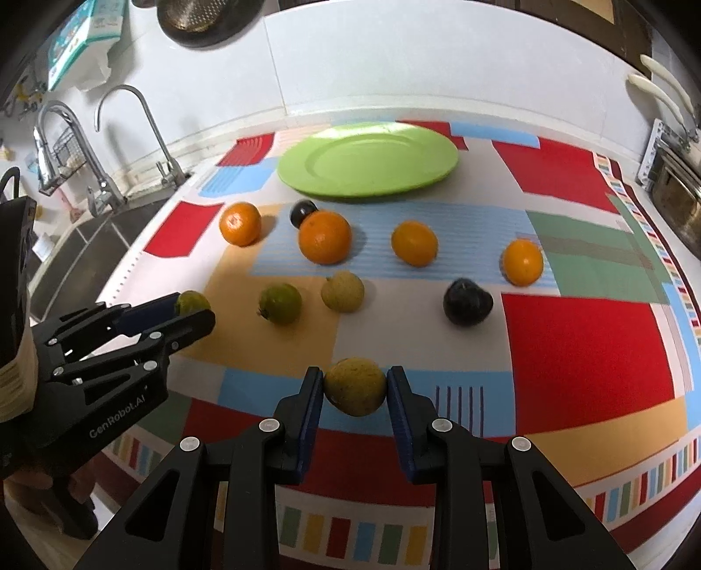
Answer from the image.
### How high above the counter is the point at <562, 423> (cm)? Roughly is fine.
Its height is 0 centimeters.

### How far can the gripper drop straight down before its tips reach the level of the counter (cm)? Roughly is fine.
The drop is 2 centimeters.

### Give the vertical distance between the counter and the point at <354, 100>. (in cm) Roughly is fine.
Its height is 5 centimeters.

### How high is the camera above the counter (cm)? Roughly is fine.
It's 15 centimeters up.

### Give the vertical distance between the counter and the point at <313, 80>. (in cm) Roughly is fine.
It's 10 centimeters up.

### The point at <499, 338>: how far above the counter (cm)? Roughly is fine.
Its height is 0 centimeters.

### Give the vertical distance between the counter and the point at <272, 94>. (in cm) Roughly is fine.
It's 9 centimeters up.

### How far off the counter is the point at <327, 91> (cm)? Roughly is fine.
It's 7 centimeters up.

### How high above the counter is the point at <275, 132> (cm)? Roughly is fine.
It's 2 centimeters up.

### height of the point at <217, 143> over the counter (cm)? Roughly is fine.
It's 2 centimeters up.

